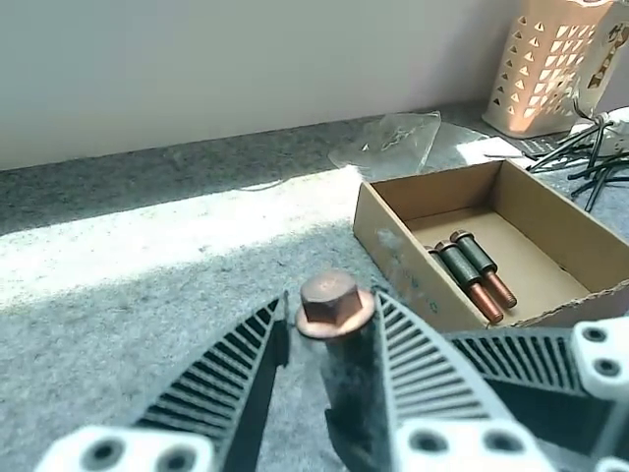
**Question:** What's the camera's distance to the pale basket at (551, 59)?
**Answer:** Somewhere near 49.8 cm.

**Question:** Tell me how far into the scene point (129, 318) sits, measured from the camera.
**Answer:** Estimated at 28.6 cm.

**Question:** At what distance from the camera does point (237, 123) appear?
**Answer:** The camera is 48.9 cm from point (237, 123).

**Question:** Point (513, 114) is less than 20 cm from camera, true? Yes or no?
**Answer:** No.

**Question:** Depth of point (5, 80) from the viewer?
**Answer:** Estimated at 37.6 cm.

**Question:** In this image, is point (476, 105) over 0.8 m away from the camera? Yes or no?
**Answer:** No.

